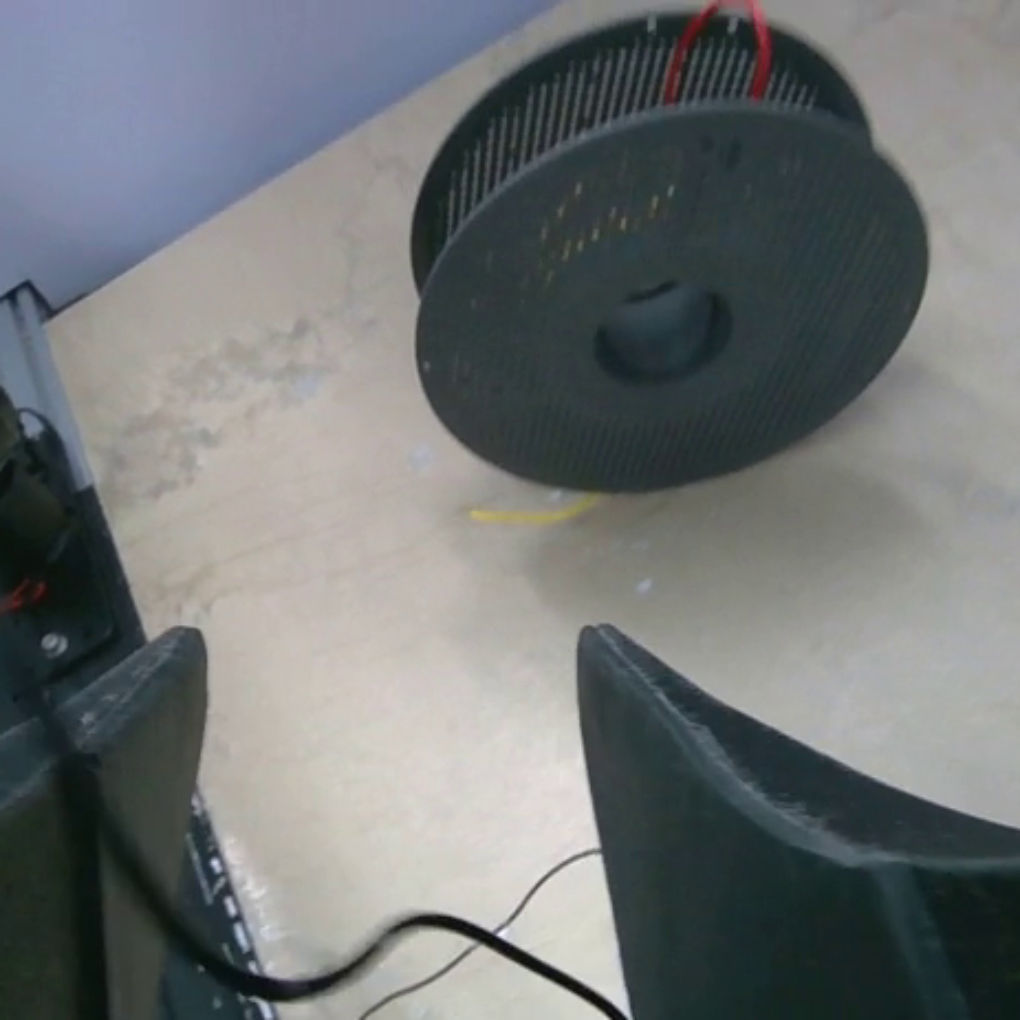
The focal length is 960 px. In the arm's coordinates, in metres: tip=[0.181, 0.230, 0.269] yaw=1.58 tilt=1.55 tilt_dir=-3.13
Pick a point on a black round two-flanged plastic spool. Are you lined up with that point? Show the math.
Black round two-flanged plastic spool: at (673, 247)
Where the gripper would land if it went straight down: (655, 995)
Error right in the picture ≈ 0.064 m
Error up in the picture ≈ 0.217 m
Picture right, in the arm's axes = (cos(yaw), sin(yaw)) = (cos(1.58), sin(1.58)) = (-0.009, 1.000)
Picture up, in the arm's axes = (-sin(yaw), cos(yaw)) = (-1.000, -0.009)
Move = error right × picture right + error up × picture up = 0.064 × (-0.009, 1.000) + 0.217 × (-1.000, -0.009) = (-0.218, 0.062) m
Goal = tip + move = (0.181, 0.230) + (-0.218, 0.062) = (-0.037, 0.292) m
Distance to move = √((-0.218)² + 0.062²) = 0.227 m
Lined up (within 0.02 m)? 0.227 ≥ 0.02, so no
